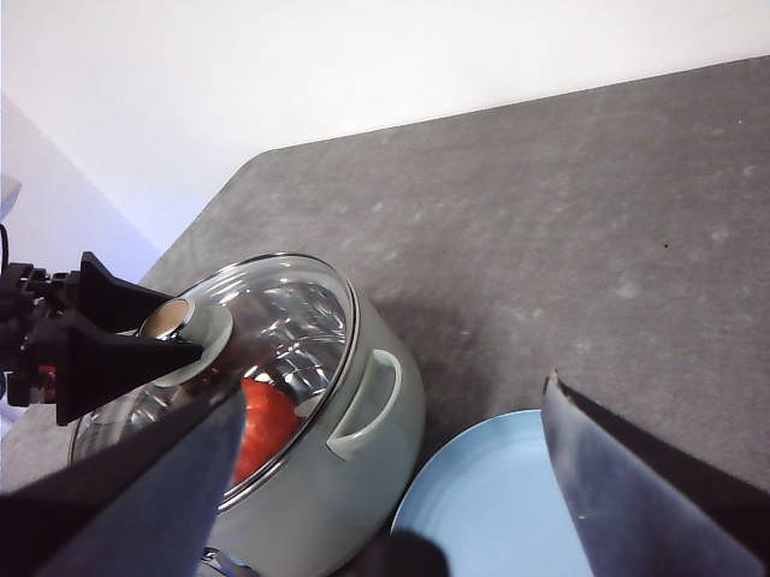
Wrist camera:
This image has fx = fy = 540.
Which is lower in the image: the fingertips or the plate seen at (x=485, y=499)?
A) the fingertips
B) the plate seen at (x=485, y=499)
B) the plate seen at (x=485, y=499)
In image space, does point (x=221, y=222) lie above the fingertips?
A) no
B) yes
B) yes
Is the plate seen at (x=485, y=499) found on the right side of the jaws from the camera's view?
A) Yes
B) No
A) Yes
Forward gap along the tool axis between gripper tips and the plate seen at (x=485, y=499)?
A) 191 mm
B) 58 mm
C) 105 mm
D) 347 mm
A) 191 mm
